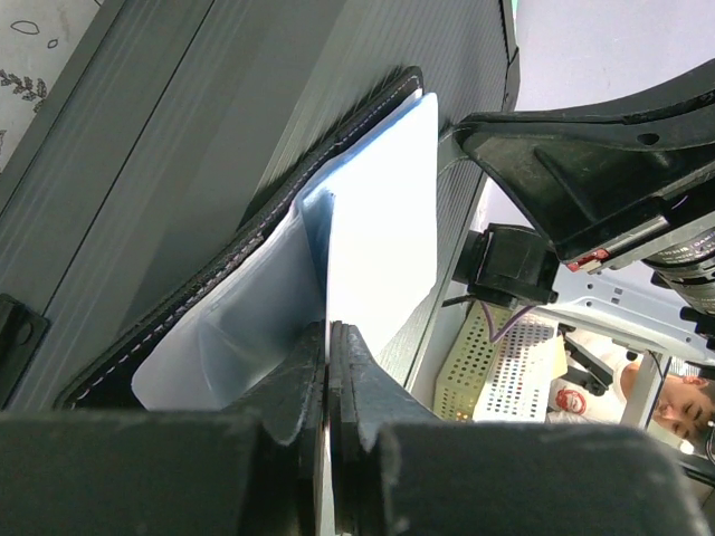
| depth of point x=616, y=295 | 50.4 centimeters |
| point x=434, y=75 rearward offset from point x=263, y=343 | 7.1 centimeters |
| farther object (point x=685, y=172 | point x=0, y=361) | Point x=685, y=172 |
